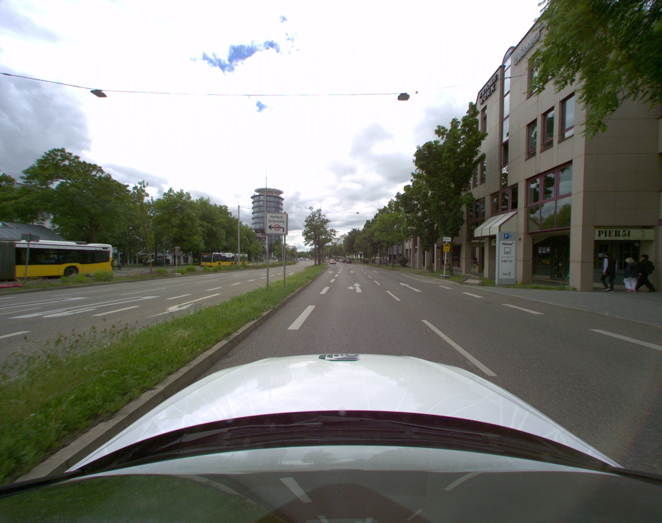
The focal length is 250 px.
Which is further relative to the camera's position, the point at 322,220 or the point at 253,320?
the point at 322,220

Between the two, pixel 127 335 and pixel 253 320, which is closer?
pixel 127 335

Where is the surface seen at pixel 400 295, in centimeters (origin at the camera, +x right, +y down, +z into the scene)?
(277, 150, 1064)

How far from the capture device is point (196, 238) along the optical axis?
48.1m

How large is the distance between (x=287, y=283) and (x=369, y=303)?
18.1ft

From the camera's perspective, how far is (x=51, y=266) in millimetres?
19796

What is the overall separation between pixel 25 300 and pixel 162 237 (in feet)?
143

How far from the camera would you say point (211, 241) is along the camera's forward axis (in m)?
55.6

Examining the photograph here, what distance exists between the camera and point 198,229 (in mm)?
49522

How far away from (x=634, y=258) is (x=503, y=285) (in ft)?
16.7

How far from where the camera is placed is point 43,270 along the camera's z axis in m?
19.3

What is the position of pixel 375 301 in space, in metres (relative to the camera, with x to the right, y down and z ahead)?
(1.46, 1.51, 9.04)

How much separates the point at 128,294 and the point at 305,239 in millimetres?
51531

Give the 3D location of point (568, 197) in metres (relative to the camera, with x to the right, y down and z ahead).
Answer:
(11.70, -3.11, 12.42)

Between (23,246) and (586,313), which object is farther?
(23,246)

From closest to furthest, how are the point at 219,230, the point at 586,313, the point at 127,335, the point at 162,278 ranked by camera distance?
the point at 127,335 → the point at 586,313 → the point at 162,278 → the point at 219,230

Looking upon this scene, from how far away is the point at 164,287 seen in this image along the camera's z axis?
15.4m

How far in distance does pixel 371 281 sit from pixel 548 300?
9811 mm

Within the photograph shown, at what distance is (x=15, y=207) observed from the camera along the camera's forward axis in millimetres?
23871

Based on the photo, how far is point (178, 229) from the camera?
4782 cm

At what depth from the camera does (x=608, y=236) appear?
37.7 ft

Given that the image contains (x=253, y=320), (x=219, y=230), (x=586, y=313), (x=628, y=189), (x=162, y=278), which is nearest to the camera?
(x=253, y=320)

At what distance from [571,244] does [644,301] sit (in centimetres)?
415
